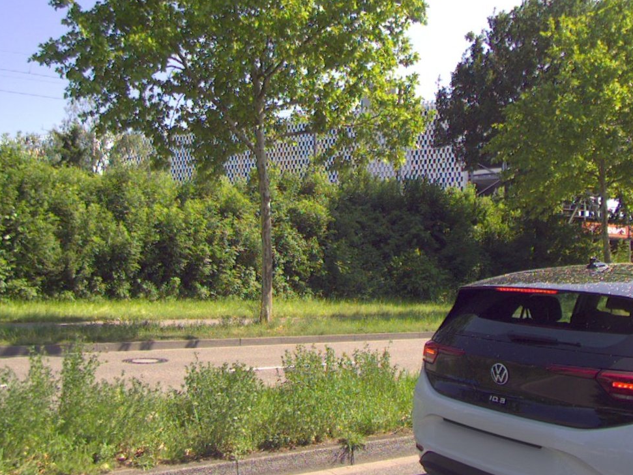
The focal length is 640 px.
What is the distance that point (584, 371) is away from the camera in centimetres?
303

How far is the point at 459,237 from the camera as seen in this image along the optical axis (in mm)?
36873

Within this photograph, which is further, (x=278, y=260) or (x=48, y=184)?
(x=278, y=260)

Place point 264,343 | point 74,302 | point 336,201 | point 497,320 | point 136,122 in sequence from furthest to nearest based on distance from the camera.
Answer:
point 336,201, point 74,302, point 136,122, point 264,343, point 497,320

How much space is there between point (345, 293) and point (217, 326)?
53.6ft

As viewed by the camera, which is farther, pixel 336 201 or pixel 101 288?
pixel 336 201

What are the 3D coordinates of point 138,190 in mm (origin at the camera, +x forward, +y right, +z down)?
(28628, -8079, -2062)

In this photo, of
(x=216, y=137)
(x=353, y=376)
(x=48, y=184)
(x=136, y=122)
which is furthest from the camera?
(x=48, y=184)

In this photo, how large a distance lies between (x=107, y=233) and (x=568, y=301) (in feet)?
75.2

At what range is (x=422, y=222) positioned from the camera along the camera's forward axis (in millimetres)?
40966

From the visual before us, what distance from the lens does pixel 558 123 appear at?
69.1ft

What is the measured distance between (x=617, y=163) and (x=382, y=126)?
1051 centimetres

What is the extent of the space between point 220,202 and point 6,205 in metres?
9.20

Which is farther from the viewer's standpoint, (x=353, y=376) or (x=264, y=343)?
(x=264, y=343)

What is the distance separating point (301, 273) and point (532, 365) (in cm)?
2671

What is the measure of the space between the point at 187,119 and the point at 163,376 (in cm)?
905

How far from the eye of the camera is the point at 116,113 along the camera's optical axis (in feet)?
50.8

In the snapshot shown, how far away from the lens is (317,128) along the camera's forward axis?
54.8 ft

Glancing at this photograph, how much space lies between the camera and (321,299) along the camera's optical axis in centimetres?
2560

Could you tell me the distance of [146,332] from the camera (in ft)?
41.1

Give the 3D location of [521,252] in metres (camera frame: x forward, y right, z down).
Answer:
(36.45, 11.21, 0.80)

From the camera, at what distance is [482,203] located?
4269 cm

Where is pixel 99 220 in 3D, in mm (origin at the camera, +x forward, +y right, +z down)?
(25246, -8742, -632)
